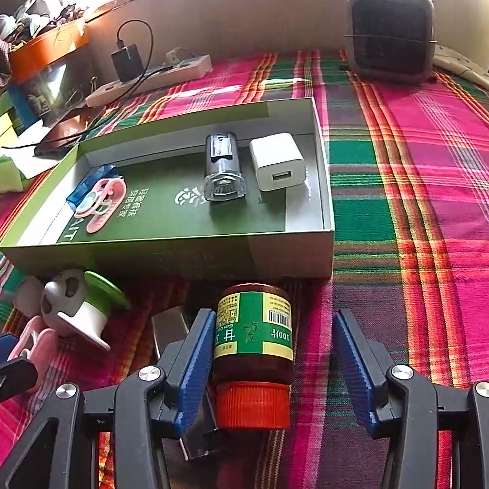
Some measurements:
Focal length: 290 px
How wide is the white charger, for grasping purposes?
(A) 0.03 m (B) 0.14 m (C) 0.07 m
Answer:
A
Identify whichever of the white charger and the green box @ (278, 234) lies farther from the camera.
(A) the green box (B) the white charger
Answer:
B
